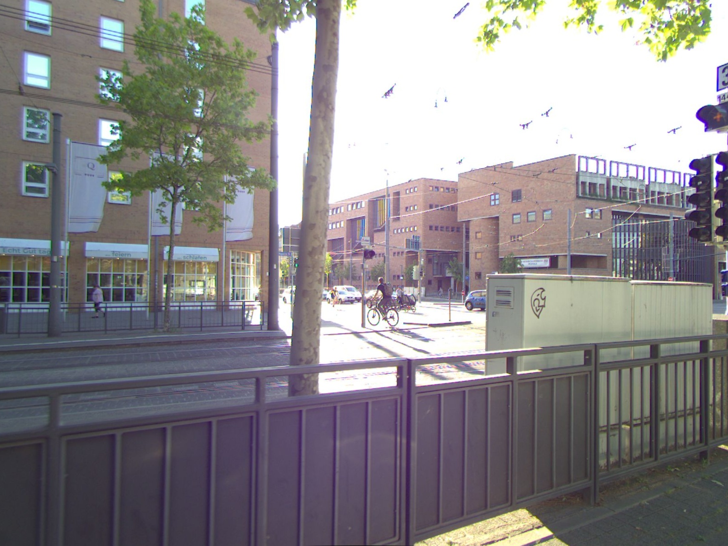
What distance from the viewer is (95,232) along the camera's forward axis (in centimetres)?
2468

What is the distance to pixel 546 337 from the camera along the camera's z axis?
3070 millimetres

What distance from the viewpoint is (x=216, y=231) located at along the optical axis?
2788 centimetres

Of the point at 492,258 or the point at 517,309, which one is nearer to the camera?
the point at 517,309

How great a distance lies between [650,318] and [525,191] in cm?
7067

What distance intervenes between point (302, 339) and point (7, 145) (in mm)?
20935

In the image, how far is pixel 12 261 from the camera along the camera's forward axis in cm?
2320

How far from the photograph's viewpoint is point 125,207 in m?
25.4

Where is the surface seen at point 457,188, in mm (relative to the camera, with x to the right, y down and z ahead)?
(16586, -14401, 79653)

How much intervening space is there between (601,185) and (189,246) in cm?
6160

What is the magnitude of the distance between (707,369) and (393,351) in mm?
6760

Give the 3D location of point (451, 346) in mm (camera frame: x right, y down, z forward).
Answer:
(2227, 1808, 11367)

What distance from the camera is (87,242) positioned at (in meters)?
24.3

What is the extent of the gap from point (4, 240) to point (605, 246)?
6979 centimetres

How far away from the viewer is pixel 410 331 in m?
14.8

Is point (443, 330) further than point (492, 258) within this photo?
No

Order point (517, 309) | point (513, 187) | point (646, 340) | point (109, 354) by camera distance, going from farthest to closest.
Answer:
1. point (513, 187)
2. point (109, 354)
3. point (646, 340)
4. point (517, 309)

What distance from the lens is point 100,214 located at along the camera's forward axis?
976 inches

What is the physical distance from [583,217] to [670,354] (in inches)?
2707

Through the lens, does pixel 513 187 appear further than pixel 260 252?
Yes

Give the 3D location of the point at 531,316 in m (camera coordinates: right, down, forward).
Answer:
(1.14, 0.28, 3.04)

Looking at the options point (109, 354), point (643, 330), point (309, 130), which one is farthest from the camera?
point (109, 354)

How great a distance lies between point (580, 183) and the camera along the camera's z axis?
66563 millimetres
